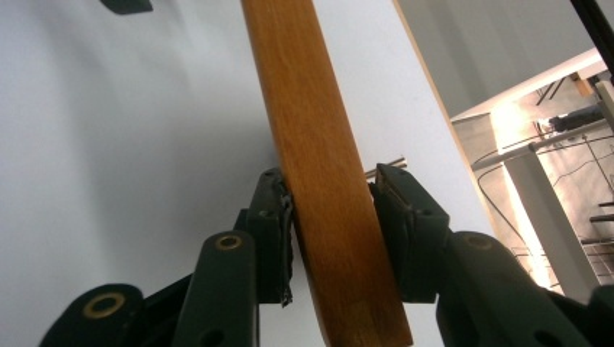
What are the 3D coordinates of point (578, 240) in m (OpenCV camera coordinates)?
(1.166, 0.290, 1.339)

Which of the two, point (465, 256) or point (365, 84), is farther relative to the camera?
point (365, 84)

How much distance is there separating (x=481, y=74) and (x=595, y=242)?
2.397m

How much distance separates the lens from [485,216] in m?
0.406

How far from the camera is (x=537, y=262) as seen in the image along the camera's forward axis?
2.086 meters

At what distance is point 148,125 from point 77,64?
48 millimetres

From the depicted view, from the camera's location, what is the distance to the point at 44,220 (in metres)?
0.143

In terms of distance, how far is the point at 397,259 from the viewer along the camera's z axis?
8.3 cm

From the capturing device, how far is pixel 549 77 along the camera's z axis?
1.503 m

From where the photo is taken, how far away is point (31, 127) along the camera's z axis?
0.152 meters

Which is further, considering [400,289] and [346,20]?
[346,20]

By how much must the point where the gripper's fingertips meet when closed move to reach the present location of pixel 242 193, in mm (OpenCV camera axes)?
(-51, 7, 97)

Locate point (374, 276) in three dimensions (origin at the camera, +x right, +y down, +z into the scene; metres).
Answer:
(0.018, 0.028, 0.083)

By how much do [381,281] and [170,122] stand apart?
0.539 ft

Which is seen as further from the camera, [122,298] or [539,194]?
[539,194]

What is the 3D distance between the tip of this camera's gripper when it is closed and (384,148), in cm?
22.1

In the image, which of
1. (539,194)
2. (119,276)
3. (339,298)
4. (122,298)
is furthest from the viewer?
(539,194)

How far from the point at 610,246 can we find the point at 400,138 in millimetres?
3869

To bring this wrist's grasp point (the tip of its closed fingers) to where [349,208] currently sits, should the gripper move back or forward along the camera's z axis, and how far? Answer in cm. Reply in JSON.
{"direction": "back", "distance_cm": 2.5}

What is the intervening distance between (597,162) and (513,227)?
2.502 m

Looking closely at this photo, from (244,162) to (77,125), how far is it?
0.314 feet

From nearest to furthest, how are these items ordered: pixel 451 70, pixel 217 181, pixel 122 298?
pixel 122 298 → pixel 217 181 → pixel 451 70

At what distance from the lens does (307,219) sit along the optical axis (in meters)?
0.086

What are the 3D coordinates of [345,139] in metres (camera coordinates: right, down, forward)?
(0.011, -0.010, 0.093)

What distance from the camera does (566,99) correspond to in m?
4.090

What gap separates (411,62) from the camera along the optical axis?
16.51 inches

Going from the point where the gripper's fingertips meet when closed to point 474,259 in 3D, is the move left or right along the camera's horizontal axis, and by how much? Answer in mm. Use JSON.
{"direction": "right", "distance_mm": 26}
